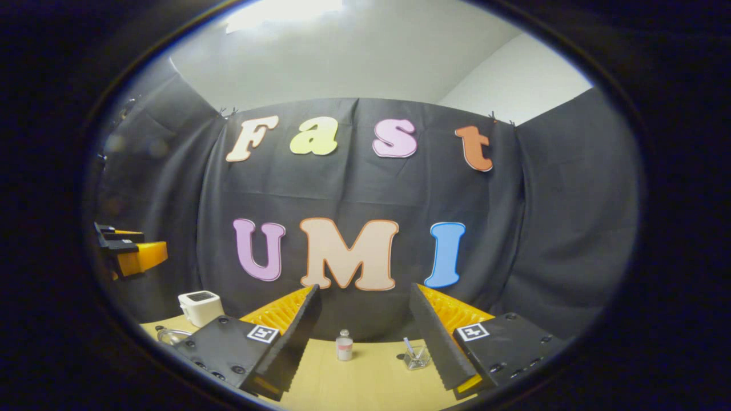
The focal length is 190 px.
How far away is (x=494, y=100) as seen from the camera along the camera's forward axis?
3.347ft

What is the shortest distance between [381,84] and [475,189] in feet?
6.776

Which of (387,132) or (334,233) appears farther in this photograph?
(387,132)

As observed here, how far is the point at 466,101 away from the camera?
1.449 m

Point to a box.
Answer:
(200, 307)

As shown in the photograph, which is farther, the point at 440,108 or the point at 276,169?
the point at 440,108

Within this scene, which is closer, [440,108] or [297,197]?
[297,197]

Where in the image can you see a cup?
(416, 357)

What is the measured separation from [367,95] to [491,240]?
2.430 metres

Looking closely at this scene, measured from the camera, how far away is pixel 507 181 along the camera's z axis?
0.747 meters

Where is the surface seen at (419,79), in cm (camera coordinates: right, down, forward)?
(67.1, -188.6, 168.6)

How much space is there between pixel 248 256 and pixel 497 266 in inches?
43.46

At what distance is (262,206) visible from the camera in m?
0.677

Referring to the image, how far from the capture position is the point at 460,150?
76.9 centimetres

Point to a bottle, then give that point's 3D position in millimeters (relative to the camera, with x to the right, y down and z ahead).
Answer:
[343,346], at (-75, 505, 442)

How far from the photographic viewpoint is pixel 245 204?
67.4 cm

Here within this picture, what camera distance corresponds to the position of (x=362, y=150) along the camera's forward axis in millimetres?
737

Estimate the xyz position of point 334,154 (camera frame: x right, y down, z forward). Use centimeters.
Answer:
(-13.0, -26.0, 72.3)

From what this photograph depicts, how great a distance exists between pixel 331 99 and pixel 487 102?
140.2 cm

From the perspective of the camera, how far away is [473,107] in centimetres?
134.2
